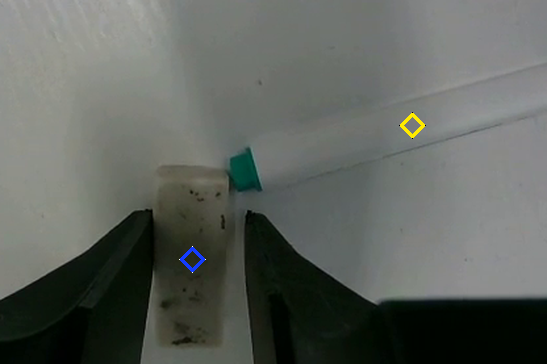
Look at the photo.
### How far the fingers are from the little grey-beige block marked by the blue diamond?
0.011 metres

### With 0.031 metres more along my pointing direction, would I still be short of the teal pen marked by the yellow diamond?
no

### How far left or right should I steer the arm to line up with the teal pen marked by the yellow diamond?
0.060 metres right

